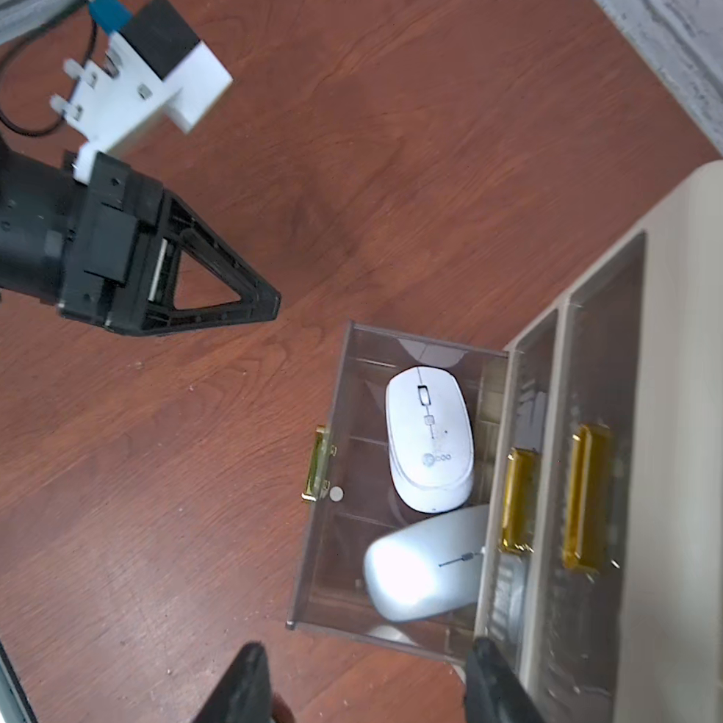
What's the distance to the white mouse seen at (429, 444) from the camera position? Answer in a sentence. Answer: From where the picture was taken, the white mouse seen at (429, 444) is about 34.4 centimeters away.
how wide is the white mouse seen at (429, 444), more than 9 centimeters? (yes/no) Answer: no
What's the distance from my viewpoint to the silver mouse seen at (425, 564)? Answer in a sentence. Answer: The distance between the lens and the silver mouse seen at (425, 564) is 33.4 centimeters.
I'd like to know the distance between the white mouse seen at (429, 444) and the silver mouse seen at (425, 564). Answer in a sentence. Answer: The segment joining the white mouse seen at (429, 444) and the silver mouse seen at (425, 564) has a length of 7.5 centimeters.
